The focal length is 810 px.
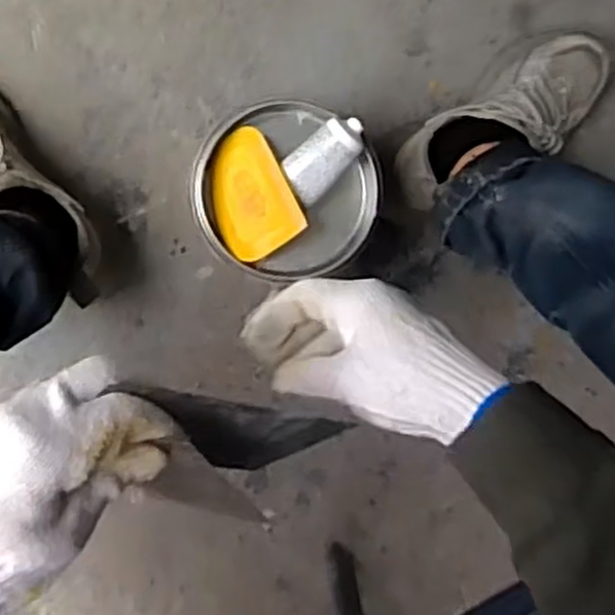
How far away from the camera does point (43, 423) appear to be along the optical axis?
0.35 m

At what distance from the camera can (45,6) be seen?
72.6 centimetres

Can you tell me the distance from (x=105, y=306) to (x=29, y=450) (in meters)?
0.44

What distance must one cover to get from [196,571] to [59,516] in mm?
479

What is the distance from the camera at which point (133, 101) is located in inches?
29.34

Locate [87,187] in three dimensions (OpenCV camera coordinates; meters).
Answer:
(-0.215, -0.118, 0.767)

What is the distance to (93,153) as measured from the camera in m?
0.76

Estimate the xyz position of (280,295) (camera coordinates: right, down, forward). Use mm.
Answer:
(-18, -9, 500)

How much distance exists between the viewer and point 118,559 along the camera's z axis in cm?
81.5

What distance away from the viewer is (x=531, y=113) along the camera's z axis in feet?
2.33

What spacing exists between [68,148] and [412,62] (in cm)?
35.1

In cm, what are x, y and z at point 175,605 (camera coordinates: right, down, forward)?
(-12.9, 27.8, 81.2)

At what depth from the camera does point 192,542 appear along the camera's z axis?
822mm

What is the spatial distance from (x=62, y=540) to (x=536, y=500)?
0.22m

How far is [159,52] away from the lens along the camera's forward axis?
2.463ft

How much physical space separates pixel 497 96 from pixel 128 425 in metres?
0.51

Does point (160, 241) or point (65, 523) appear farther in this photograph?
point (160, 241)

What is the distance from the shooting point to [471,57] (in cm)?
79.5

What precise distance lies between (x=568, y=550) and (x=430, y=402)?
0.09m
